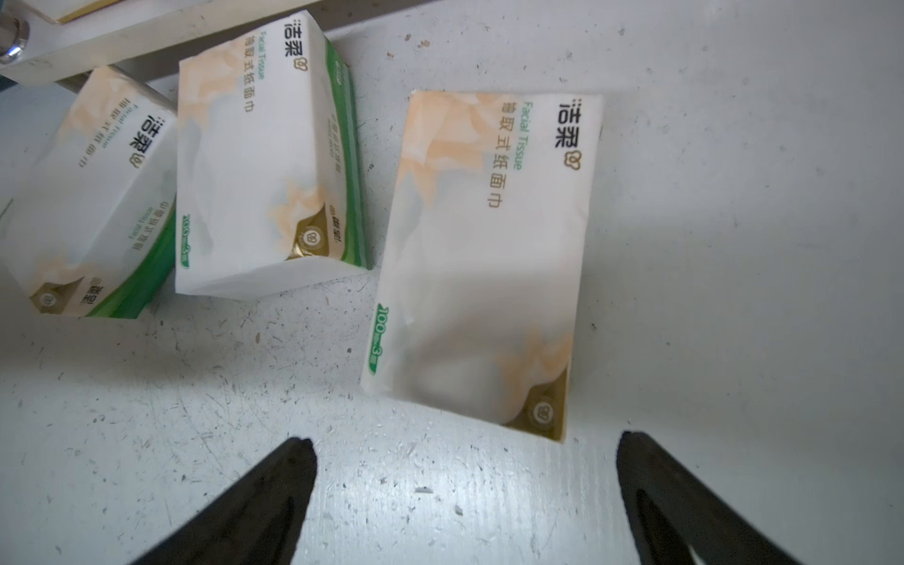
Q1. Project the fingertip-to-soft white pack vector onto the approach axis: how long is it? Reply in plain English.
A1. The soft white pack is 6.5 cm ahead.

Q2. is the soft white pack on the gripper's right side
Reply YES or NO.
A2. YES

